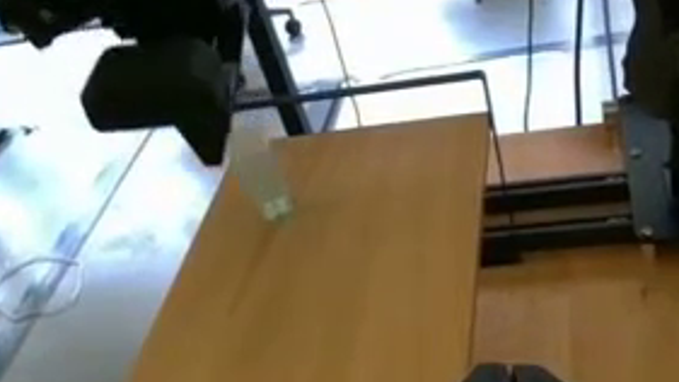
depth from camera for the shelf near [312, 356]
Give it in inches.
16.9 in.
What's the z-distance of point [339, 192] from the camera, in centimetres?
55.1 cm.
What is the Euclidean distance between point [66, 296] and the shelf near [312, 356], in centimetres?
216.4 cm.
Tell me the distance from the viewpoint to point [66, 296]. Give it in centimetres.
243.0 cm.
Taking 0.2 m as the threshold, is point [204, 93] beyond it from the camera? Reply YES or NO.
YES.
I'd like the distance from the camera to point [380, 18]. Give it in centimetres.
347.0 cm.
